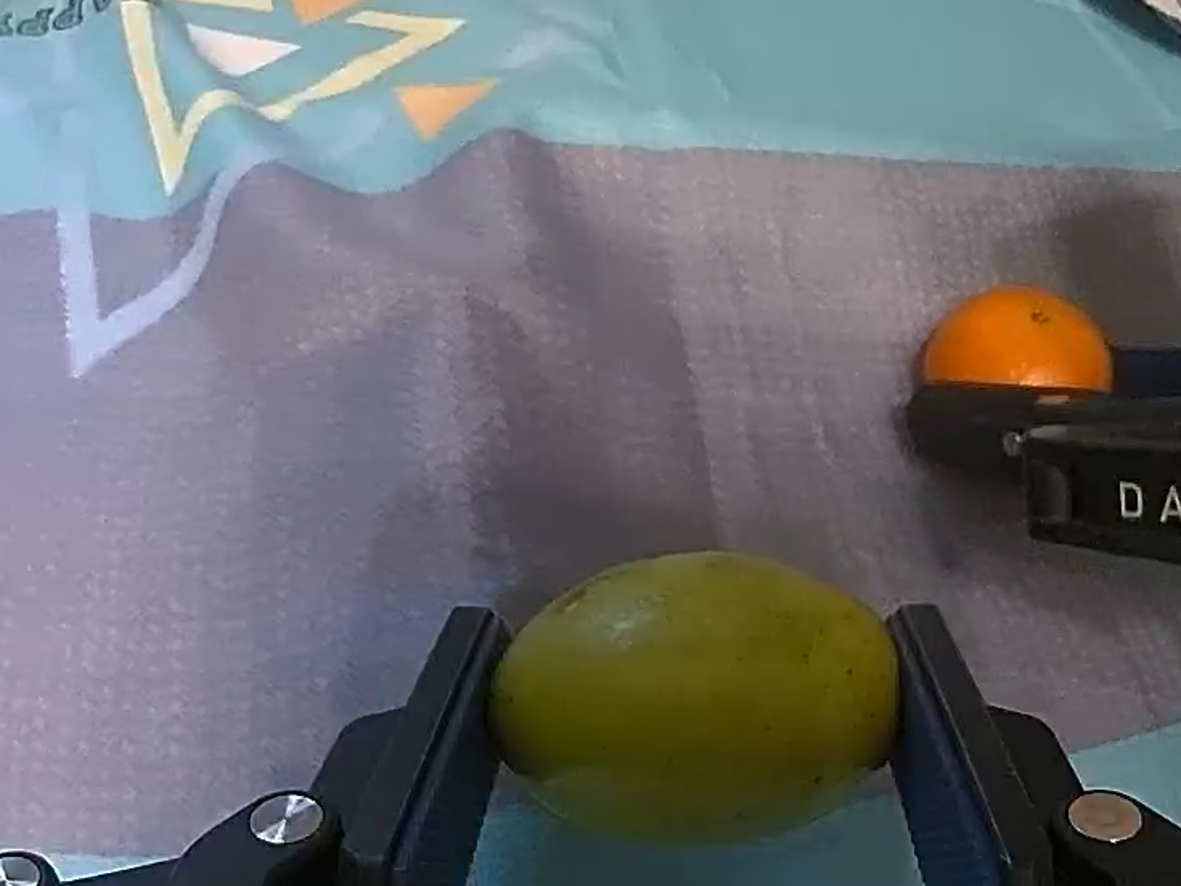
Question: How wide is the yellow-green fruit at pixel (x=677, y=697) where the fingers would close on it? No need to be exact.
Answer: About 4 cm

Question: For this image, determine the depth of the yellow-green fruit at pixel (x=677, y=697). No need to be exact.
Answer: About 10 cm

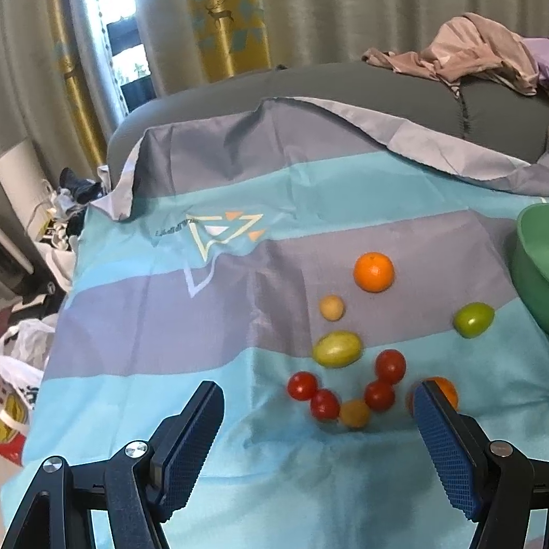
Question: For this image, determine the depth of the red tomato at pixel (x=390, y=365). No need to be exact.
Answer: About 27 cm

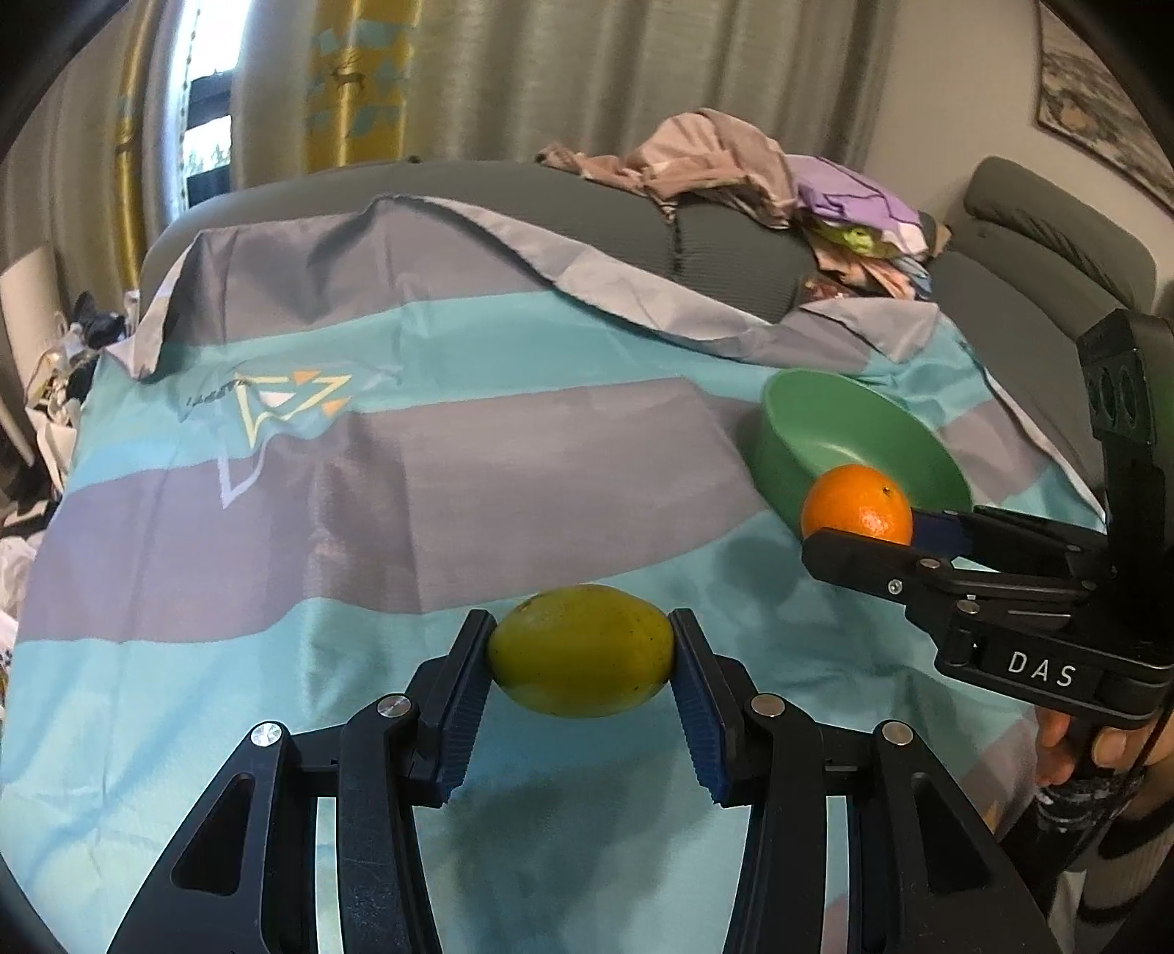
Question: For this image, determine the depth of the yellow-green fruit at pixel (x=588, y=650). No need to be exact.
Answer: About 10 cm

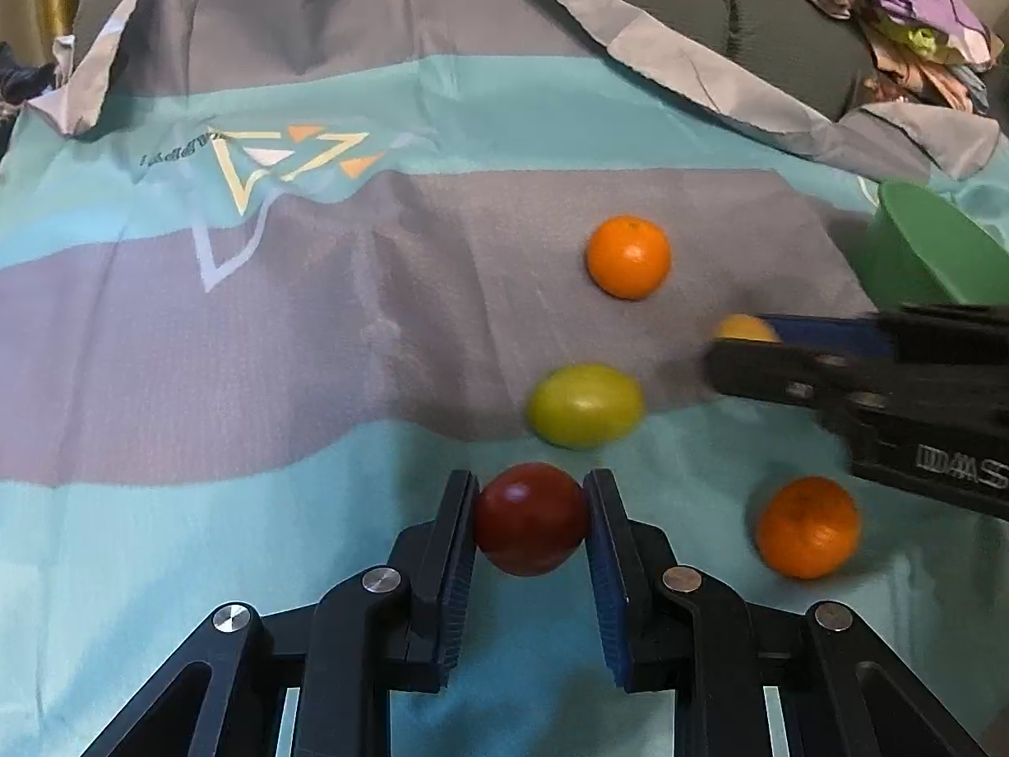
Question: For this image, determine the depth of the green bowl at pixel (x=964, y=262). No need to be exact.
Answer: About 32 cm

